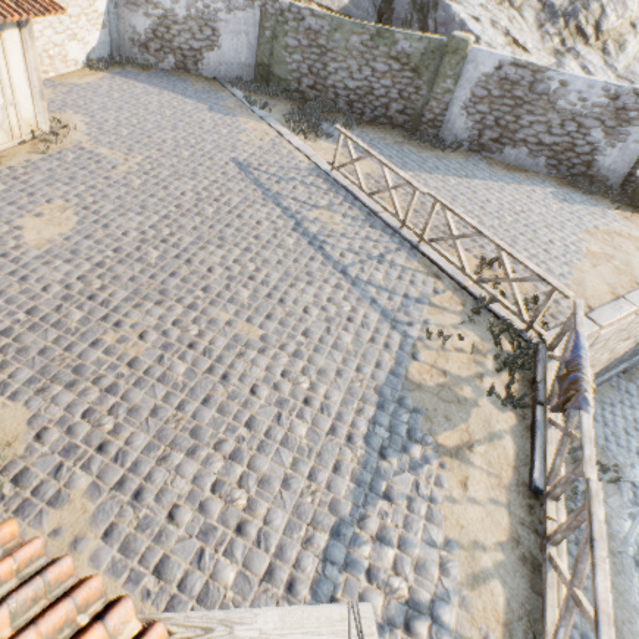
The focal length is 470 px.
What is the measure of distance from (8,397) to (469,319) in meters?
7.62

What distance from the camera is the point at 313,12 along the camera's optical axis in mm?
14269

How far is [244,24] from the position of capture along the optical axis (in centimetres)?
1514

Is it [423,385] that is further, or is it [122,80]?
[122,80]

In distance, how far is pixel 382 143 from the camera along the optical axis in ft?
48.1

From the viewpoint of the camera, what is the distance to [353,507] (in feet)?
20.2

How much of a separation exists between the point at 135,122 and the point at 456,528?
12530 mm

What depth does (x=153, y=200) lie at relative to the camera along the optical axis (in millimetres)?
10022

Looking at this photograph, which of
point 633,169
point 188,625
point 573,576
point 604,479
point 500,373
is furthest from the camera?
point 633,169

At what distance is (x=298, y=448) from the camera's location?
6.55 meters

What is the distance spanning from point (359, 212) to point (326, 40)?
7.49 m

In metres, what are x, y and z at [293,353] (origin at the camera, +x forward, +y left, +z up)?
(7.71, 0.45, -0.51)

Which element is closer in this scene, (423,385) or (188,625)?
(188,625)

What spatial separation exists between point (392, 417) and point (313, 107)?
11.7 metres

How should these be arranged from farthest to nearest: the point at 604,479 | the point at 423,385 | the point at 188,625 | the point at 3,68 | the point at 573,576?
the point at 604,479, the point at 3,68, the point at 423,385, the point at 573,576, the point at 188,625

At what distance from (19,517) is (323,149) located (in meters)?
11.6

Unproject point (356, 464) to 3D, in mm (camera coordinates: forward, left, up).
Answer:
(6572, -453, -1876)

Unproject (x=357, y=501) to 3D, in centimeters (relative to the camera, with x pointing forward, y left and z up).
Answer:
(623, -44, -221)

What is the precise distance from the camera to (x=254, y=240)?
969 cm

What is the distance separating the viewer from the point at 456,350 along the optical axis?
27.9ft

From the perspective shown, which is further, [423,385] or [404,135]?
[404,135]

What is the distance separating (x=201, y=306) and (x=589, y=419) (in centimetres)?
582

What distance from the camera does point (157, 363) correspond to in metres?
7.02
